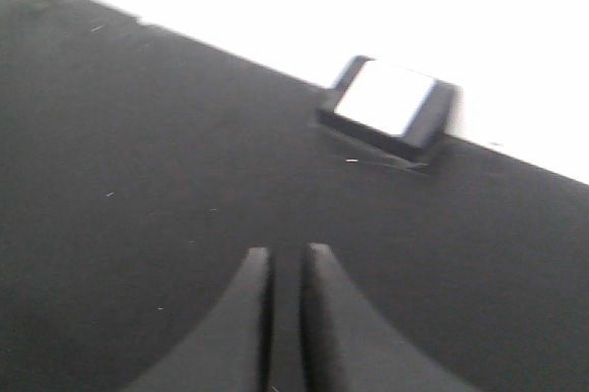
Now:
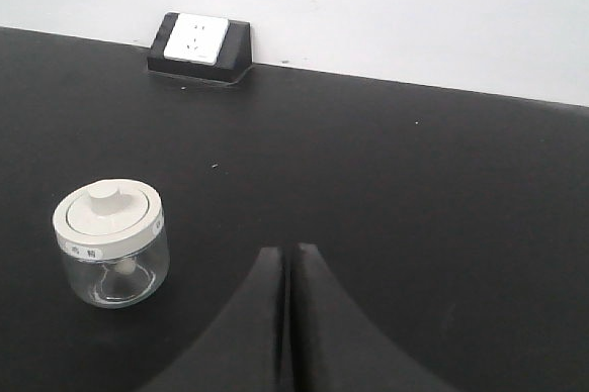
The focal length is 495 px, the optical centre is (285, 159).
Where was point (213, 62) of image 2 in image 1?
[399, 134]
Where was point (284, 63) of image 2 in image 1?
[494, 145]
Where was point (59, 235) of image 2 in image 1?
out of view
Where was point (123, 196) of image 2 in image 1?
out of view
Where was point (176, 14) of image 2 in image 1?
[367, 59]
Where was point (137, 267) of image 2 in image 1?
out of view
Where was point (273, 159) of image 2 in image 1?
[458, 326]
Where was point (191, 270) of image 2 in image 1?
out of view
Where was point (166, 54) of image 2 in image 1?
[341, 110]
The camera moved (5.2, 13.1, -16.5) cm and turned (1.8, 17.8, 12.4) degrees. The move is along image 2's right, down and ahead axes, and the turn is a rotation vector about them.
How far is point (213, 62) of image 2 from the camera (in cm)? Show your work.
Same point in image 1: (399, 134)
Lens distortion: small
Corrected for the turn = (399, 134) rotated by (-1.8, -17.8, -12.4) degrees = (238, 143)
Shift in y = 143 - 62 = 81 px
Pixels from centre = 143 - 159 = -16 px
Depth = (focal length * move down - pixels from centre * move ahead) / shift = (495 * 13.1 - (-16) * (-16.5)) / 81 = (6484.5 - 264) / 81 = 6220.5 / 81 = 76.8 cm
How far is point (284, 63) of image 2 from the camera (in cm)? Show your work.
Same point in image 1: (494, 145)
Lens distortion: small
Corrected for the turn = (494, 145) rotated by (-1.8, -17.8, -12.4) degrees = (325, 136)
Shift in y = 136 - 63 = 73 px
Pixels from centre = 136 - 159 = -23 px
Depth = (focal length * move down - pixels from centre * move ahead) / shift = (495 * 13.1 - (-23) * (-16.5)) / 73 = (6484.5 - 379.5) / 73 = 6105 / 73 = 83.6 cm
